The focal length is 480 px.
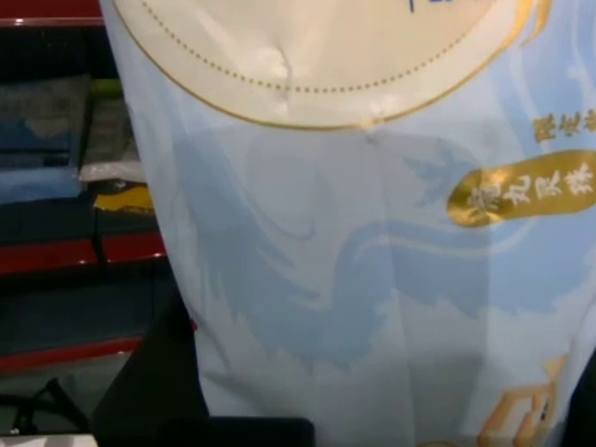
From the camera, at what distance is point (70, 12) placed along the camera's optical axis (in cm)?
33.0

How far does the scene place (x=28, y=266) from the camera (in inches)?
27.81

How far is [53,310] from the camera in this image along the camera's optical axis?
105.4 centimetres

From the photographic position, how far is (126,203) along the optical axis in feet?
2.339

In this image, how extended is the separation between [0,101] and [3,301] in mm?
505

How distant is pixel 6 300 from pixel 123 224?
51.6cm

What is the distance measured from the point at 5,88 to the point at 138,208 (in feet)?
0.854

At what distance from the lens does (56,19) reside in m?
0.332

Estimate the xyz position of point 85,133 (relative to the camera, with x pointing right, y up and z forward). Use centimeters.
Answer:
(-30.6, 13.0, 72.1)

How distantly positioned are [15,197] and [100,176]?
0.385 ft

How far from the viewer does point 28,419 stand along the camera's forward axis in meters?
1.030

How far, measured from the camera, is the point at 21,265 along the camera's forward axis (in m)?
0.706

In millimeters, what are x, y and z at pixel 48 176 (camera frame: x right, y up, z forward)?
(-337, 65, 682)

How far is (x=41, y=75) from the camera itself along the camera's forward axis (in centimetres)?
76.9

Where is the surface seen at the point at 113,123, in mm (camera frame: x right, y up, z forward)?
(-270, 147, 727)

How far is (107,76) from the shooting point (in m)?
0.784
